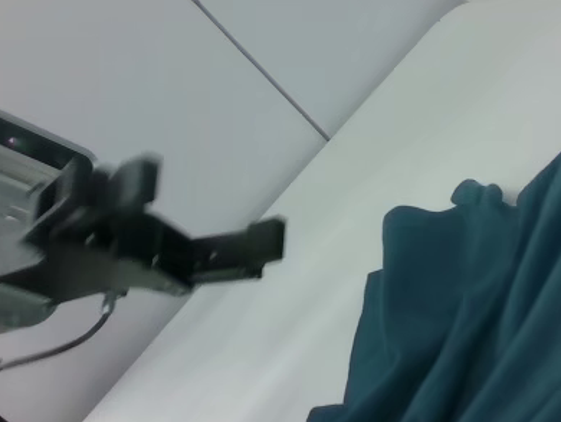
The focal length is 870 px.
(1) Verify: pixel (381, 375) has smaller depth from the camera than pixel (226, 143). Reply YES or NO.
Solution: YES
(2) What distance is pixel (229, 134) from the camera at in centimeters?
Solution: 82.5cm
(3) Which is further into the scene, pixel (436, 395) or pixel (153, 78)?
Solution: Pixel (153, 78)
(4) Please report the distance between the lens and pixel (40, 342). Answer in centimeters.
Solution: 80.4cm
